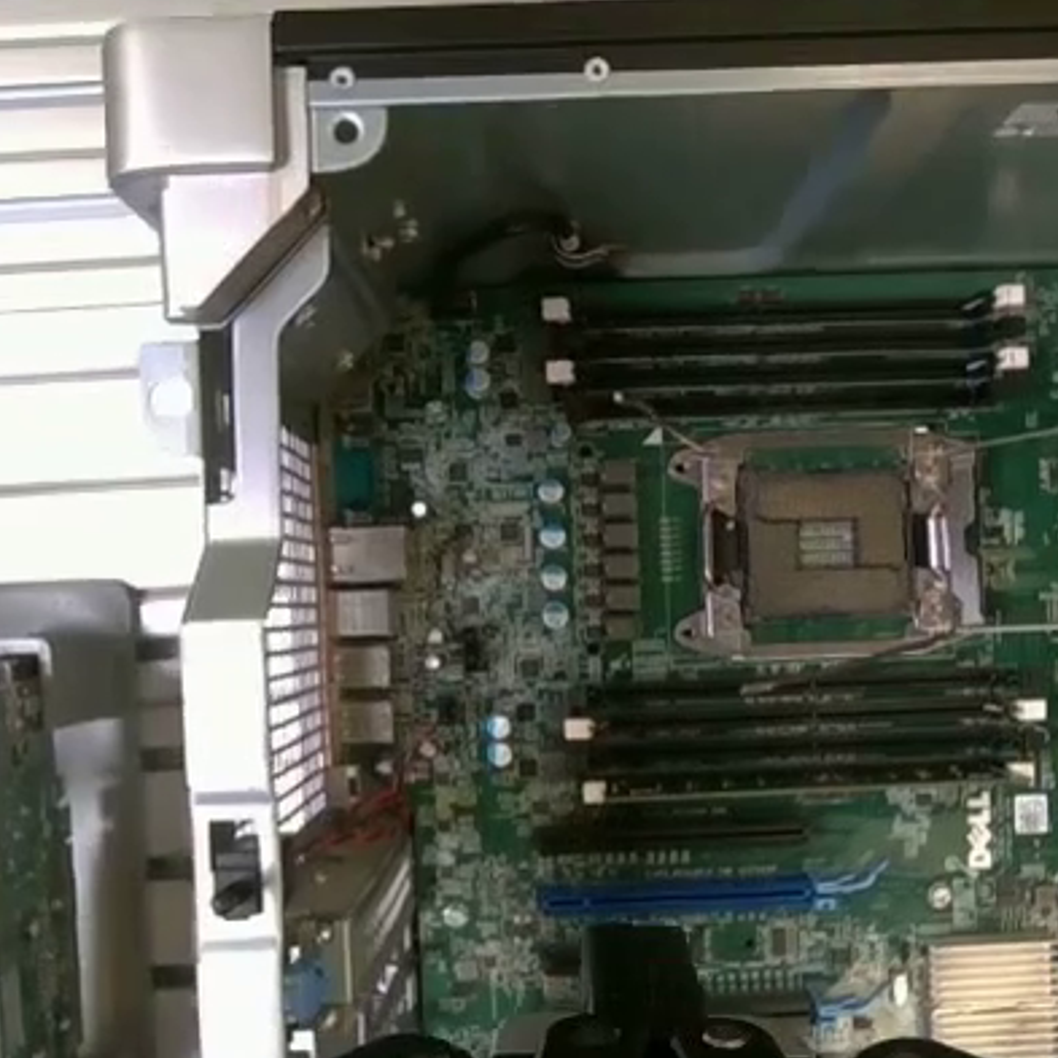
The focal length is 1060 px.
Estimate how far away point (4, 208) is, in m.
0.37
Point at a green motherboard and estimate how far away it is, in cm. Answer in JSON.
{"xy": [817, 639], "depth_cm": 35.4}
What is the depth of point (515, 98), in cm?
20.6
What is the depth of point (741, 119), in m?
0.23
